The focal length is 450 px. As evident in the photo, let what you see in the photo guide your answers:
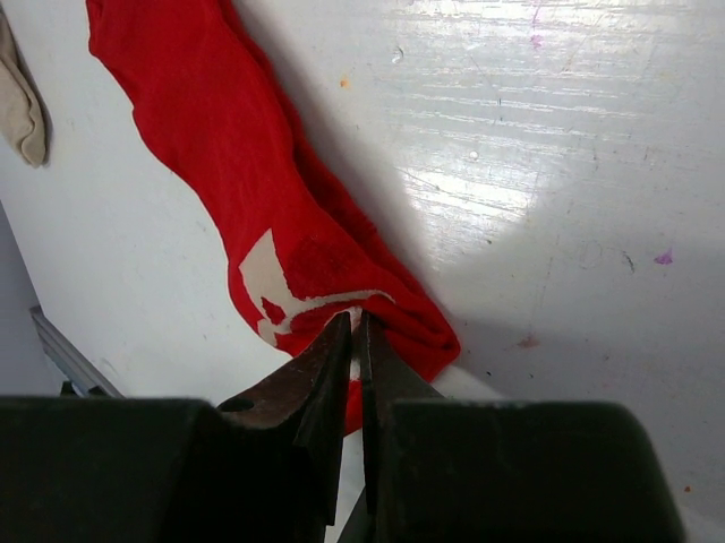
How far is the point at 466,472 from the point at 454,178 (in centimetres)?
10.0

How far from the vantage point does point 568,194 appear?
103mm

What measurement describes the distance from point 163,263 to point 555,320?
0.755 feet

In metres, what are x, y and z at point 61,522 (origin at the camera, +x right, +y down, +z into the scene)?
(-0.020, 0.017, 0.029)

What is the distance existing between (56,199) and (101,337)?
0.138 metres

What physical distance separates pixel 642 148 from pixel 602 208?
0.015m

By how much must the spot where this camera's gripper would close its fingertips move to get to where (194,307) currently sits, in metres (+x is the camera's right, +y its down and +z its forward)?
(-0.099, 0.004, 0.111)

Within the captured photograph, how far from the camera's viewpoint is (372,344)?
0.114 metres

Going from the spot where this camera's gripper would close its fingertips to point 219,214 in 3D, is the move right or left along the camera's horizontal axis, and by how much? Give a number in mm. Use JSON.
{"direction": "left", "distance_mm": 57}

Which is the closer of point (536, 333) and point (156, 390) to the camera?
point (536, 333)

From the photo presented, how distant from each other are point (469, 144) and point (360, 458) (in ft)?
0.324

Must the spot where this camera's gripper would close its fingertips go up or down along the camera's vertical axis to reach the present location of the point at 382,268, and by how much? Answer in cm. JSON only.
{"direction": "up", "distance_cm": 1.9}

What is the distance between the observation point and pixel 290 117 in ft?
0.479

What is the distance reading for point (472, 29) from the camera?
104mm

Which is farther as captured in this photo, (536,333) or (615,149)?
(536,333)

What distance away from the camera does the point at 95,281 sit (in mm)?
373

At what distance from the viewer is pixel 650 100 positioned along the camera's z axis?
0.087 meters

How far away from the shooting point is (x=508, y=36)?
0.100 meters

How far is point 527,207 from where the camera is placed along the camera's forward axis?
0.363ft

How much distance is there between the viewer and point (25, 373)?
2.032ft

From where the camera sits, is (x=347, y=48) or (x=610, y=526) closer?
(x=610, y=526)

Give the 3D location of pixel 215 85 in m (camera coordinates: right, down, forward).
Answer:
(-0.055, -0.065, 0.156)

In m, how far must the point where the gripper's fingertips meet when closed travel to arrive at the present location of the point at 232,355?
0.127

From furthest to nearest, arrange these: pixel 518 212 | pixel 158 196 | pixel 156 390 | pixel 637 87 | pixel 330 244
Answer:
pixel 156 390, pixel 158 196, pixel 330 244, pixel 518 212, pixel 637 87

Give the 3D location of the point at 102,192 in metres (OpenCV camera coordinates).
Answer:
(-0.178, -0.051, 0.292)

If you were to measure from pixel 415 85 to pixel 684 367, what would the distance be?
0.095 metres

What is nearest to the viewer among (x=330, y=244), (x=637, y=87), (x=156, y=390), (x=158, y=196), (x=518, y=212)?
(x=637, y=87)
